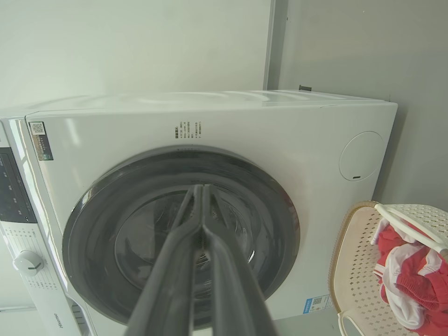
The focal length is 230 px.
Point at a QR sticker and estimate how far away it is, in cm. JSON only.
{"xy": [41, 140], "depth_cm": 38.2}
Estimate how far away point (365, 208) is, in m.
0.415
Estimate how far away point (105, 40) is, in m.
0.832
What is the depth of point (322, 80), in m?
0.724
